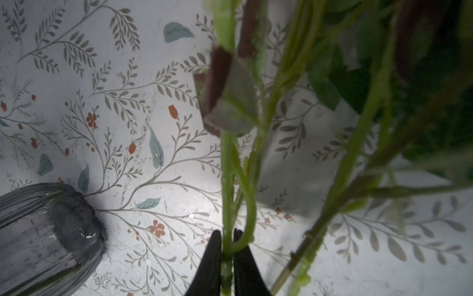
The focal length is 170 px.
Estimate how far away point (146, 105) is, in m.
0.126
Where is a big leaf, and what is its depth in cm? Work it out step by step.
Pixel: (155, 146)
Opposite edges: (152, 130), (160, 167)
Size in pixels = √((160 − 152)² + (167 − 130)²) = 38 px
Real size ≈ 2.8 cm
Depth = focal length × real size / size in pixels = 170 × 2.8 / 38 = 12.5 cm
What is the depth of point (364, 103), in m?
0.082
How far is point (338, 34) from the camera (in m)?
0.080
